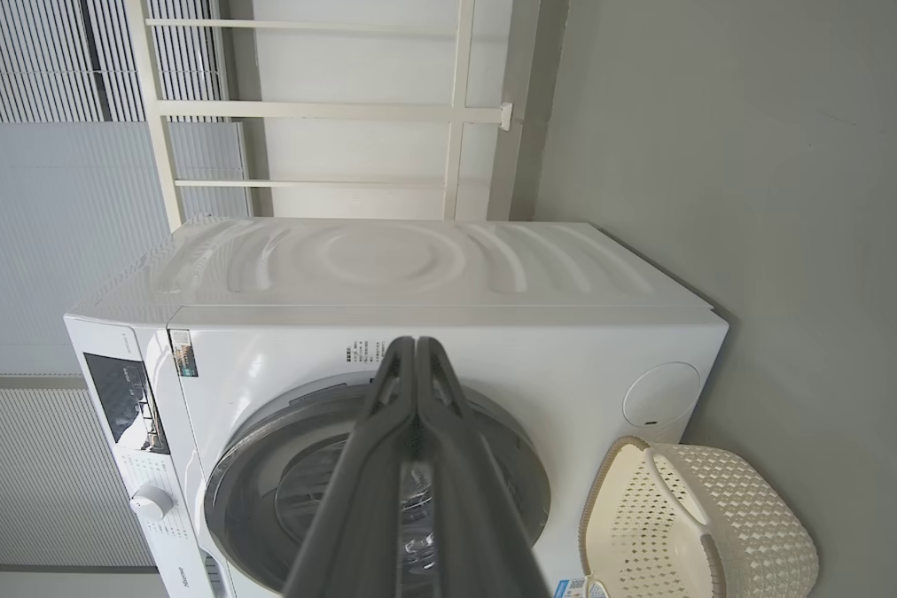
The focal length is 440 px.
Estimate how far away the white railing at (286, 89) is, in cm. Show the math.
Actual size ~ 77.5 cm
Edge pixels: (141, 95), (466, 82)
Apparent size = sqrt((466 - 141)**2 + (95 - 82)**2) = 325 px
Distance = focal length * actual size / apparent size = 440 * 77.5 / 325 = 104.9 cm
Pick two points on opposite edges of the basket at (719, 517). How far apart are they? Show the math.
Actual size ~ 25.7 cm
Edge pixels: (582, 517), (795, 517)
Apparent size = 795 - 582 = 213 px
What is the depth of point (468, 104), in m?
1.188
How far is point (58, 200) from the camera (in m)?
1.280
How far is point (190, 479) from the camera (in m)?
0.572
